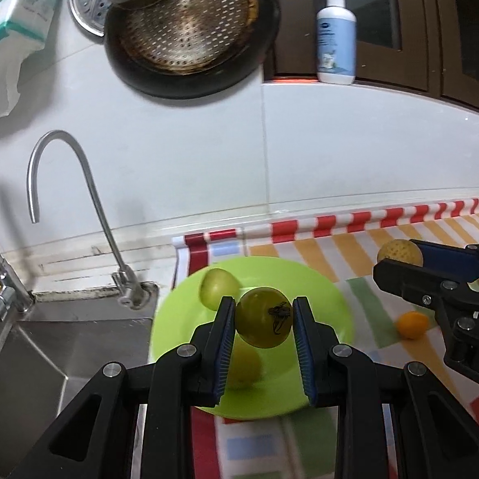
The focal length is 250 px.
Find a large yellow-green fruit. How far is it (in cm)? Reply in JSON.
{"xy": [263, 315], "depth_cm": 10.6}
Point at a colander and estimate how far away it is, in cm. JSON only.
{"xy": [192, 44], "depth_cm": 21.4}
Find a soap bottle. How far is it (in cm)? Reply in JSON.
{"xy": [331, 74], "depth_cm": 30.9}
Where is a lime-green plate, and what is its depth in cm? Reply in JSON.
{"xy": [277, 394], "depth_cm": 19.4}
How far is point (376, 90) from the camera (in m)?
0.316
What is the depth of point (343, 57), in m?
0.289
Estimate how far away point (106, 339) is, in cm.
27.9
